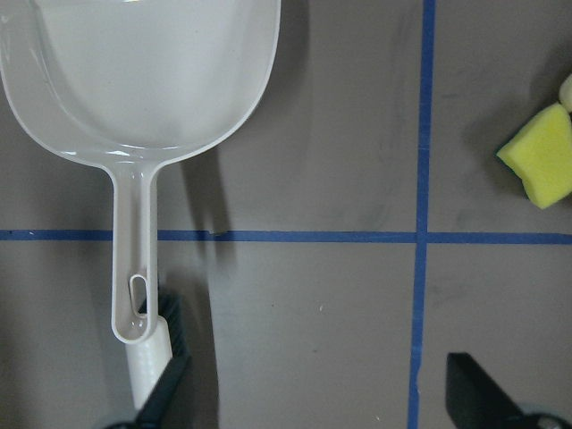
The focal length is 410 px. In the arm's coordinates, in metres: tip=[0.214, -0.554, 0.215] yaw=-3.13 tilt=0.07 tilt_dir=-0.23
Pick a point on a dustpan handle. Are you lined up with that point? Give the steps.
Dustpan handle: pixel (134, 183)
Going straight down, the gripper lands at: (319, 259)
Error right in the image ≈ -0.137 m
Error up in the image ≈ 0.072 m
Image right, in the arm's axes = (cos(yaw), sin(yaw)) = (cos(-3.13), sin(-3.13)) = (-1.000, -0.012)
Image up, in the arm's axes = (-sin(yaw), cos(yaw)) = (0.012, -1.000)
Move = error right * image right + error up * image up = -0.137 * (-1.000, -0.012) + 0.072 * (0.012, -1.000) = (0.138, -0.070) m
Target = tip + move = (0.214, -0.554) + (0.138, -0.070) = (0.352, -0.624) m
Distance to move = sqrt(0.138^2 + (-0.070)^2) = 0.155 m
Lined up (within 0.02 m)? 0.155 >= 0.02, so no
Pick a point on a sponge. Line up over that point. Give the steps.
Sponge: pixel (539, 152)
Going straight down, the gripper lands at: (319, 259)
Error right in the image ≈ 0.169 m
Error up in the image ≈ 0.089 m
Image right, in the arm's axes = (cos(yaw), sin(yaw)) = (cos(-3.13), sin(-3.13)) = (-1.000, -0.012)
Image up, in the arm's axes = (-sin(yaw), cos(yaw)) = (0.012, -1.000)
Move = error right * image right + error up * image up = 0.169 * (-1.000, -0.012) + 0.089 * (0.012, -1.000) = (-0.168, -0.091) m
Target = tip + move = (0.214, -0.554) + (-0.168, -0.091) = (0.046, -0.645) m
Distance to move = sqrt((-0.168)^2 + (-0.091)^2) = 0.191 m
Lined up already (within 0.02 m)? 0.191 >= 0.02, so no
